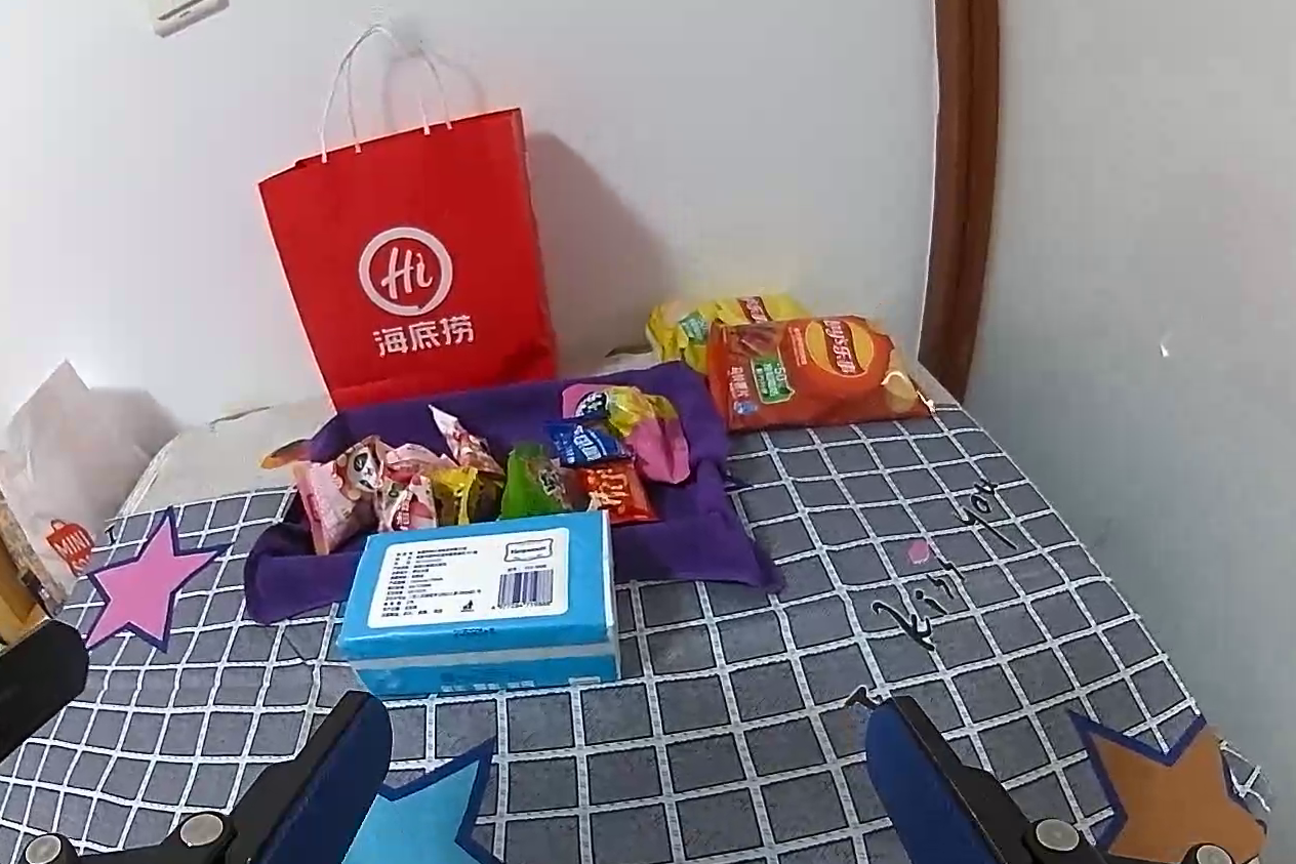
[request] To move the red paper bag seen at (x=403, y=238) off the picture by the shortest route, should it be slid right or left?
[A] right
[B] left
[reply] [B]
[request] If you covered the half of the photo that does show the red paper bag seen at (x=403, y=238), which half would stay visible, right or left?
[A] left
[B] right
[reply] [B]
